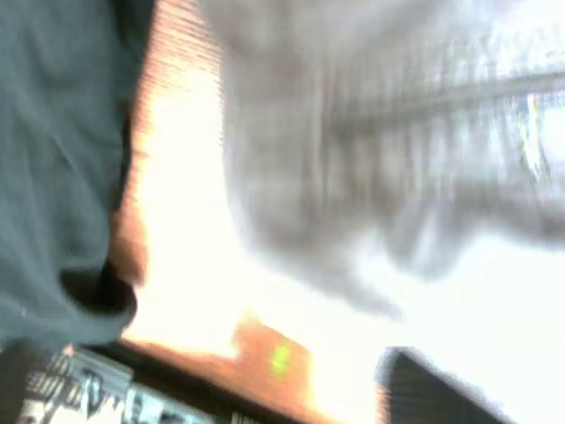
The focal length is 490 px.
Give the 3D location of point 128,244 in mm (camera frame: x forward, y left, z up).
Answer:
(284, 93, -20)

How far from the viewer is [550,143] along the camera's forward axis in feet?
0.580

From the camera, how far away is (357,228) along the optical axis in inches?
8.53

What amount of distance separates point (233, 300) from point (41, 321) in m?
0.110

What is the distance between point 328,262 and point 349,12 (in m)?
0.114

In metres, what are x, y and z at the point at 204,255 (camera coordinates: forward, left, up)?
(0.273, 0.044, -0.024)

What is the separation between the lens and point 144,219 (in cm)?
26.5

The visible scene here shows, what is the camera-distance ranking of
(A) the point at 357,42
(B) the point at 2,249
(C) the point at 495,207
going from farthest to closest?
(B) the point at 2,249
(C) the point at 495,207
(A) the point at 357,42

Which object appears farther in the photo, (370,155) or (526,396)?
(526,396)

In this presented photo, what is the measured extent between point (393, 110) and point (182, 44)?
0.086 metres

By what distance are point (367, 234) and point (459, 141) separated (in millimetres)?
55

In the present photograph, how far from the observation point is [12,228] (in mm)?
224

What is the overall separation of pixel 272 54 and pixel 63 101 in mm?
83

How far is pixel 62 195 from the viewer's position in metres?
0.202

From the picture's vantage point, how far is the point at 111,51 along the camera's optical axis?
17.0cm

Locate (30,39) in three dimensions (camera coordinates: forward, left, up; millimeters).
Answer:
(175, 98, 67)

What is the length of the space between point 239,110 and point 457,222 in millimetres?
97

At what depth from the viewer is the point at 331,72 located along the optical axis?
0.181 m

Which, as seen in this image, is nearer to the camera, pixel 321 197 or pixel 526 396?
pixel 321 197

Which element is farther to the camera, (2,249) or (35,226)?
(2,249)

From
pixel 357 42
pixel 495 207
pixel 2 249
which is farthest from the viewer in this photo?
pixel 2 249

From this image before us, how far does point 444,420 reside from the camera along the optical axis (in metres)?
0.082

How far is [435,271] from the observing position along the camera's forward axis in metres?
0.214
